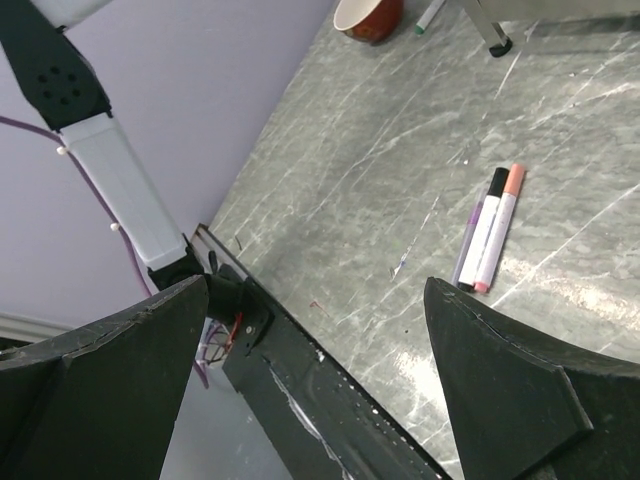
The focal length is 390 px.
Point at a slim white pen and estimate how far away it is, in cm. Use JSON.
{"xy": [485, 274], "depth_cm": 33.9}
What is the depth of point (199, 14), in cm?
71.9
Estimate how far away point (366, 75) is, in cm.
61.5
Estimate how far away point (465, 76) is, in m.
0.46
